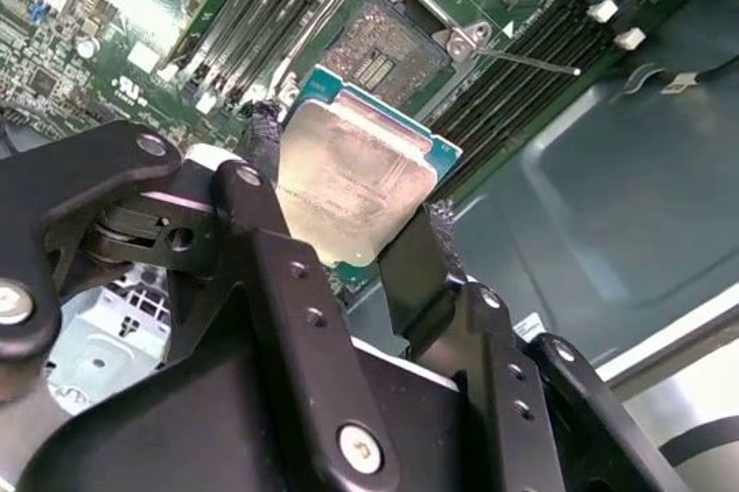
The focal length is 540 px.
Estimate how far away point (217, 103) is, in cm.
27.1
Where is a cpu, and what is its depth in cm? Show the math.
Location: (357, 172)
Opposite edges: (280, 137), (409, 218)
Size in the image = √((409 − 280)² + (218 − 137)²) = 152 px
Real size ≈ 4.2 cm
Depth = focal length × real size ÷ size in the image = 540 × 4.2 ÷ 152 = 14.9 cm
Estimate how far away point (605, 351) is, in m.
0.181
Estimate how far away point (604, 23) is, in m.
0.244
